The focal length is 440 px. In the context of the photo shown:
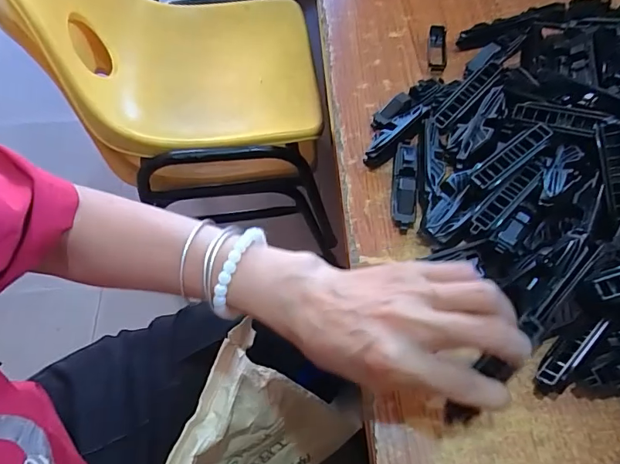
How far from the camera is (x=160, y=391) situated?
1.299 ft

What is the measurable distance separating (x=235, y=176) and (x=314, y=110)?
17.0cm

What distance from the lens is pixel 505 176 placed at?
322 millimetres

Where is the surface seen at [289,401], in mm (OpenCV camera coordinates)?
(-19, 158, 410)

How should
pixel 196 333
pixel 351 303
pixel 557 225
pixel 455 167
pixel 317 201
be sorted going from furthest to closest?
pixel 317 201, pixel 196 333, pixel 455 167, pixel 557 225, pixel 351 303

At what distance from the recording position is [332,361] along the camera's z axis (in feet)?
0.803

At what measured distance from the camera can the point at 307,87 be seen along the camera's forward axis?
69.6cm

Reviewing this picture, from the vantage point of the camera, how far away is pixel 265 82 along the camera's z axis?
711 millimetres

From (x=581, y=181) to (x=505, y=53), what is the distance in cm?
16.8

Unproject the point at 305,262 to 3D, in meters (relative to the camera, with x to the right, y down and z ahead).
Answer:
(-0.003, 0.019, 0.274)

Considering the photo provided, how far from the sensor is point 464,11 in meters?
0.468

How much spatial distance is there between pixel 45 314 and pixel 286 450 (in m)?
0.772

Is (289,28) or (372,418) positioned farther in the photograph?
(289,28)

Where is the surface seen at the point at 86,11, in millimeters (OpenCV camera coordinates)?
(-332, -327, 655)

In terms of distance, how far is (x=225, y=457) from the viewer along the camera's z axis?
0.405 m

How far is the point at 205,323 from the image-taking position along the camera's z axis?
1.490ft

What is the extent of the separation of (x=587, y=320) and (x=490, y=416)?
0.087m

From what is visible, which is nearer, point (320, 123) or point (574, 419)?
point (574, 419)

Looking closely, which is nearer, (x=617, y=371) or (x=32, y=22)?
(x=617, y=371)

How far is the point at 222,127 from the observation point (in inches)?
25.41

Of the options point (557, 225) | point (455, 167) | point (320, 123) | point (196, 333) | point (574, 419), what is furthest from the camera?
point (320, 123)

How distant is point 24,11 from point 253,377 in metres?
0.442

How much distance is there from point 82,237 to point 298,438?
0.957 feet
